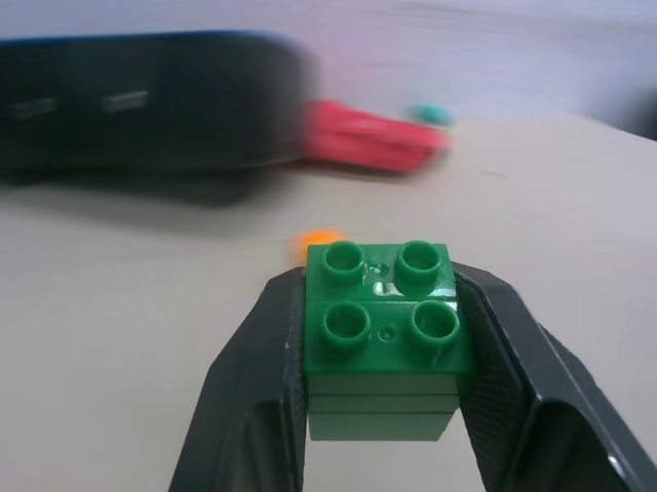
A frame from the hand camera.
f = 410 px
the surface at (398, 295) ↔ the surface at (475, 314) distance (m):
0.015
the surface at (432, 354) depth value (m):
0.070
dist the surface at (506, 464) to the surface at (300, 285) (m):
0.048
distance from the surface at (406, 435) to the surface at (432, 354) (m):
0.032
